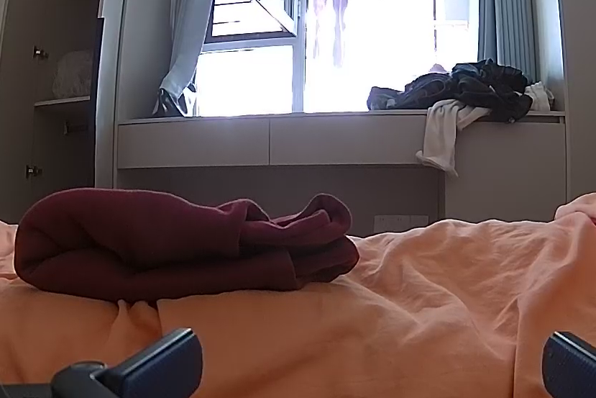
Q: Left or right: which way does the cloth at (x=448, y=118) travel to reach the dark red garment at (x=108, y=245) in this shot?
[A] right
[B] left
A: [B]
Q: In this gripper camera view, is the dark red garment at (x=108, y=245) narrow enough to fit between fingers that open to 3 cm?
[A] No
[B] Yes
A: [A]
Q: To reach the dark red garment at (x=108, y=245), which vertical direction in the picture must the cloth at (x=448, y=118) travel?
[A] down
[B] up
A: [A]
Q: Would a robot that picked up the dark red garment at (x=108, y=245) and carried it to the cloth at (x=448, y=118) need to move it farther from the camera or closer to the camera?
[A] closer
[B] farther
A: [B]
